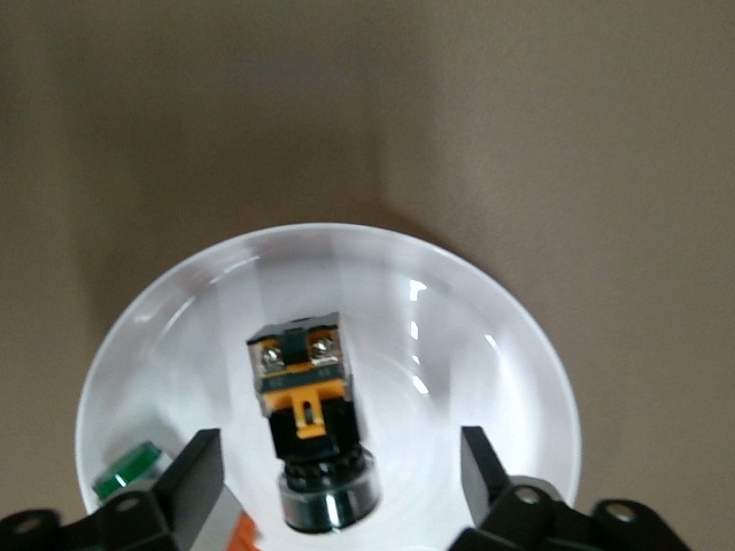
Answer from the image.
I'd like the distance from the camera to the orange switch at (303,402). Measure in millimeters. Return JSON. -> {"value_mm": 137}
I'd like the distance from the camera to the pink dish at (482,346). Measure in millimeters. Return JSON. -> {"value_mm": 169}
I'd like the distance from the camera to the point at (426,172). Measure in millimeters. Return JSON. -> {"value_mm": 160}
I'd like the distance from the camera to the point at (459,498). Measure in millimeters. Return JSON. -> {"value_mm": 183}
